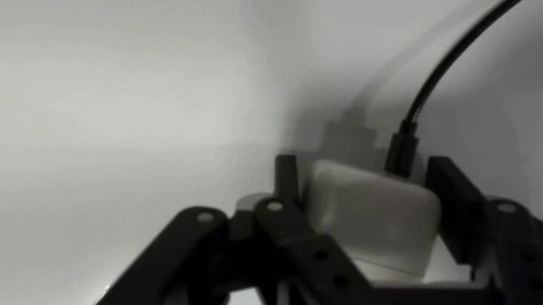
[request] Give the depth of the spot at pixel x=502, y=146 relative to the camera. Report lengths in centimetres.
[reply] 17.0 centimetres
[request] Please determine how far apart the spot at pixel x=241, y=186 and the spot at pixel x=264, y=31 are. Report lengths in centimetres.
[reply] 6.2 centimetres
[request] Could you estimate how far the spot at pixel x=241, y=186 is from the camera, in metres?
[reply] 0.181 metres
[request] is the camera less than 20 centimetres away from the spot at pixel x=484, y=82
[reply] yes
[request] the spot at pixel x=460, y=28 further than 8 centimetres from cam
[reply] yes
